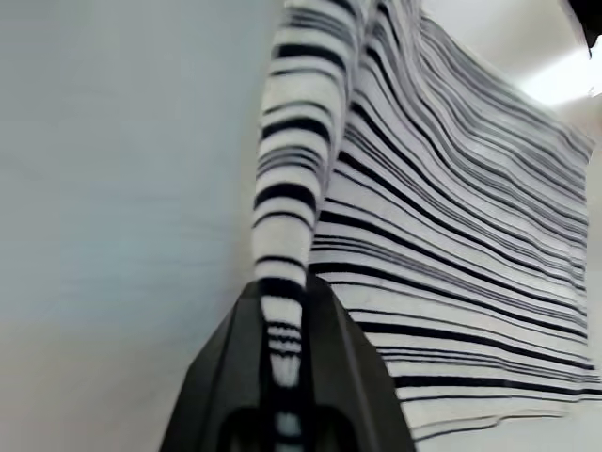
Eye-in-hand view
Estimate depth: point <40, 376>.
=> 3.5 in
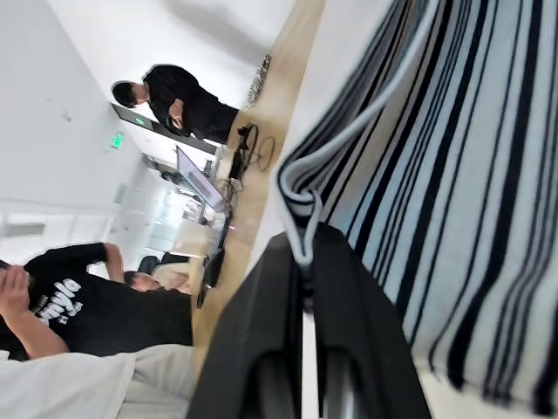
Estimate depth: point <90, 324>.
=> 34.4 in
